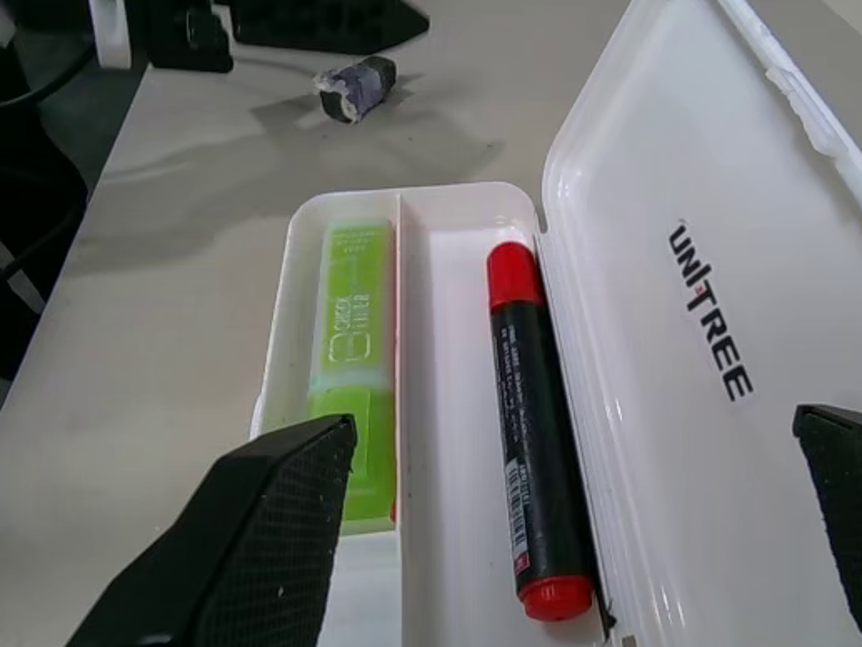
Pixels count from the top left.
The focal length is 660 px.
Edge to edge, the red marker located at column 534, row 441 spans 2 cm.
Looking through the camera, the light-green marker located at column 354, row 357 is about 19 cm away.
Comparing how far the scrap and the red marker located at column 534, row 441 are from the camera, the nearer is the red marker.
